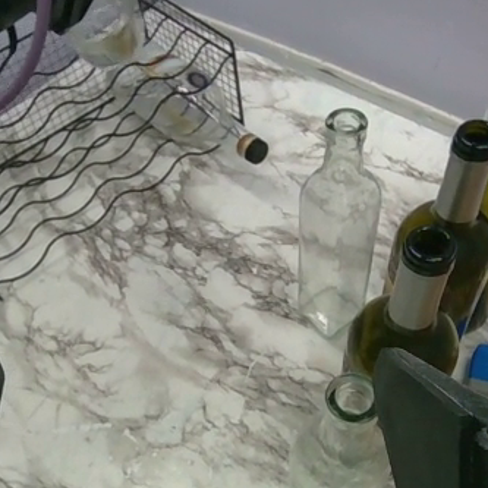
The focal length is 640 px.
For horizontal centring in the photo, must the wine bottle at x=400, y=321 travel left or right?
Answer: Left.
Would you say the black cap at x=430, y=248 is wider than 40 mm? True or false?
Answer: False.
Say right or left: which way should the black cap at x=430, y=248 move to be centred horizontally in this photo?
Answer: Left.
